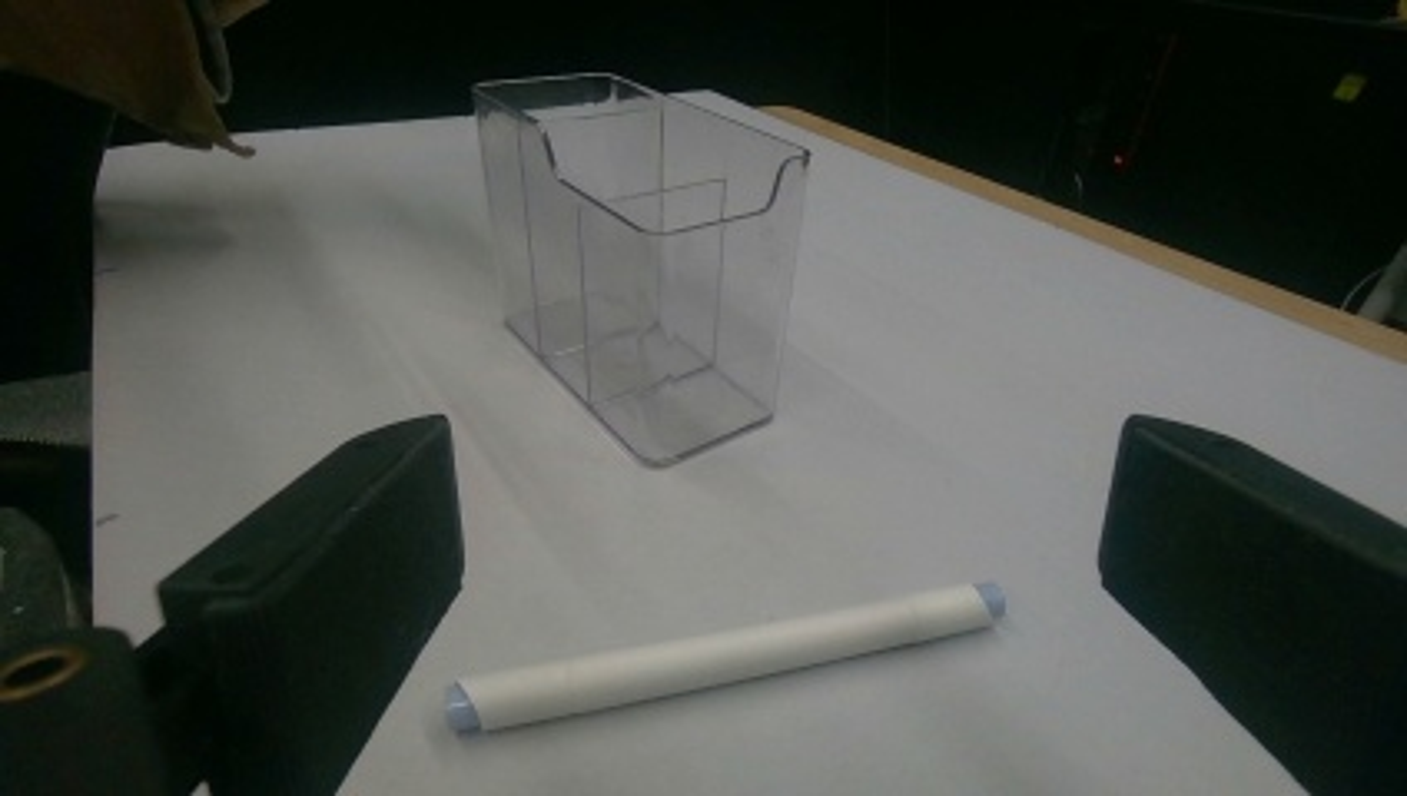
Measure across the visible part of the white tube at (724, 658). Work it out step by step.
Actual size ≈ 14.8 cm
Opposite edges: (445, 710), (1003, 607)
Apparent size = √((1003 − 445)² + (710 − 607)²) = 567 px
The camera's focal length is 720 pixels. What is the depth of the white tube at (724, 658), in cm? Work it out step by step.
Depth = focal length × actual size ÷ apparent size = 720 × 14.8 ÷ 567 = 18.8 cm
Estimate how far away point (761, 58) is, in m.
1.322
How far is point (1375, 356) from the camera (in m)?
0.350
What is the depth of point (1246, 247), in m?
1.568
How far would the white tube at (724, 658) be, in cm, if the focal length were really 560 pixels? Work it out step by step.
Depth = focal length × actual size ÷ apparent size = 560 × 14.8 ÷ 567 = 14.6 cm
